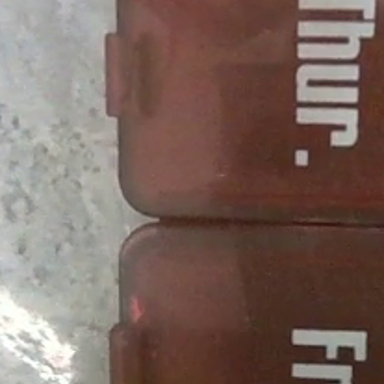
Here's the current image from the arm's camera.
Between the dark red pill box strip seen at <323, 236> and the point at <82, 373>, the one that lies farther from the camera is the point at <82, 373>.
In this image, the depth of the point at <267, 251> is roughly 0.072 m.
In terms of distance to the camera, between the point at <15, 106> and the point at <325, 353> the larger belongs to the point at <15, 106>.
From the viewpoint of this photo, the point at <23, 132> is 0.097 m away.
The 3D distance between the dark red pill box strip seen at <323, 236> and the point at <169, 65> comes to 0.022 m.
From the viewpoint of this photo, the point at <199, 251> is 0.073 m away.
